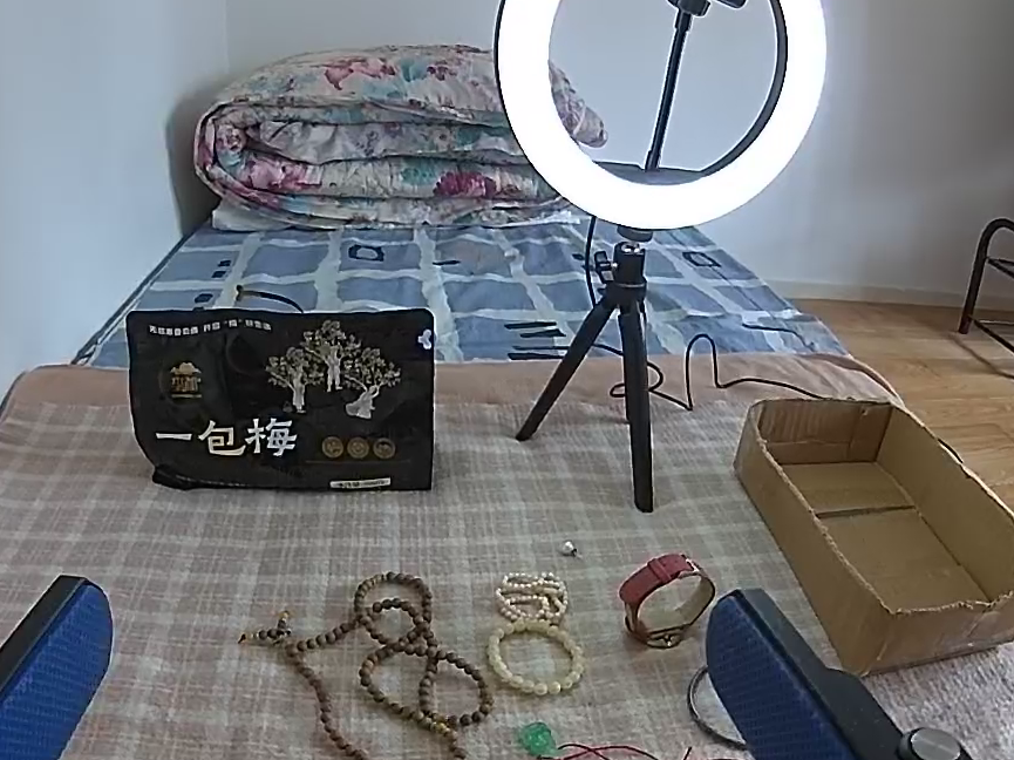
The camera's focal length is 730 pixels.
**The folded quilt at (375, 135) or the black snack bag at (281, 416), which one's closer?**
the black snack bag

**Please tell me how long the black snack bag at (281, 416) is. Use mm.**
235 mm

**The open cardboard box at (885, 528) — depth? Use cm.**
48.0 cm

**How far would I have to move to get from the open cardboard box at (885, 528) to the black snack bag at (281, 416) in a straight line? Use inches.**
19.5 in

